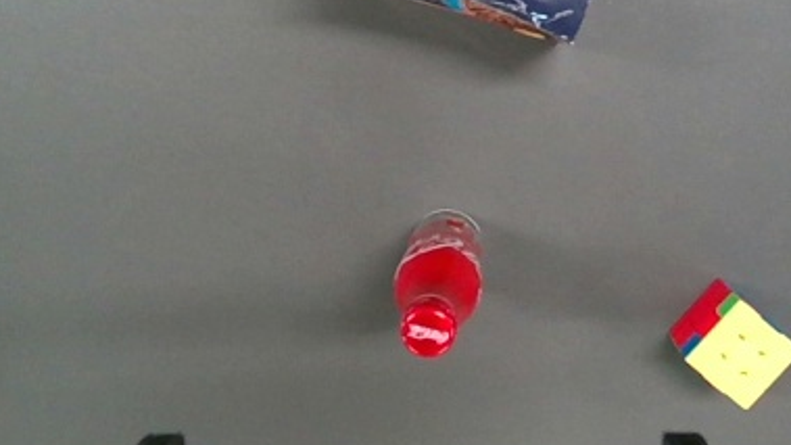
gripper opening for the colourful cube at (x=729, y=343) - 7.1 centimeters
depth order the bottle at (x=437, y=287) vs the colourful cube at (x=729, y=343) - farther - the colourful cube
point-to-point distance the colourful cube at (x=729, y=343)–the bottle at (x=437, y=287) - 22.0 centimeters
